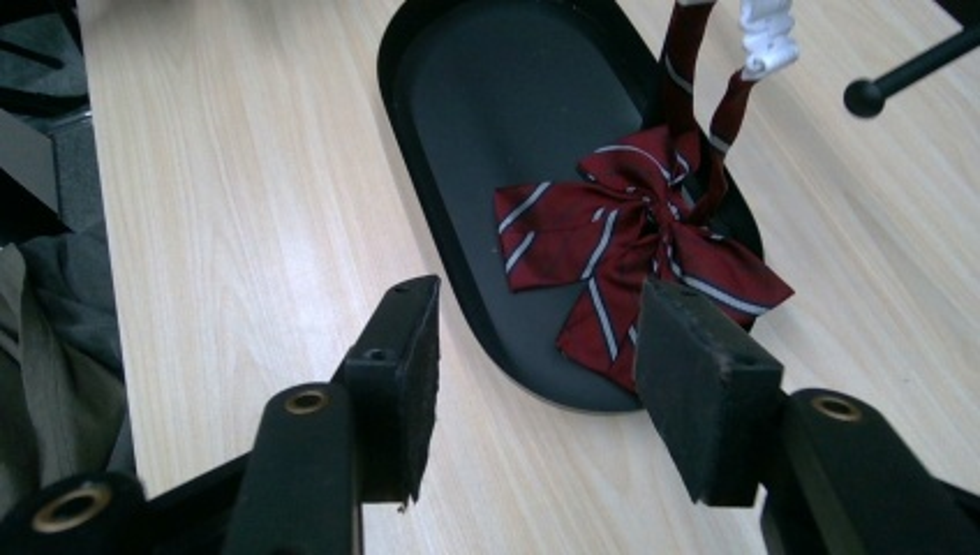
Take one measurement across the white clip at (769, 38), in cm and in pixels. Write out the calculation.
Actual size ≈ 1.5 cm
Edges: (743, 40), (792, 38)
Size in the image = √((792 − 743)² + (40 − 38)²) = 49 px
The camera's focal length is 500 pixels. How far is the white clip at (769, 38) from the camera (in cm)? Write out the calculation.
Depth = focal length × actual size / size in the image = 500 × 1.5 / 49 = 15.3 cm
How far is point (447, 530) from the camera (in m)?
0.247
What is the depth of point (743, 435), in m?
0.071
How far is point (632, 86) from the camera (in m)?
0.314
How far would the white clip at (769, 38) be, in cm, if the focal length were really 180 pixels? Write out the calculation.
Depth = focal length × actual size / size in the image = 180 × 1.5 / 49 = 5.5 cm
